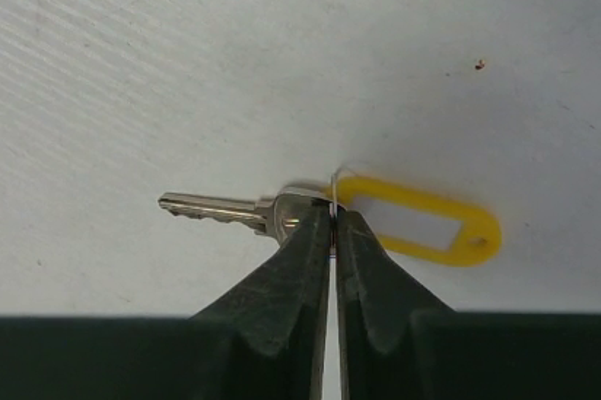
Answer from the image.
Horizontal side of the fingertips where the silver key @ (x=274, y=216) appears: left
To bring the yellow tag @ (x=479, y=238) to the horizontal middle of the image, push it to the left.
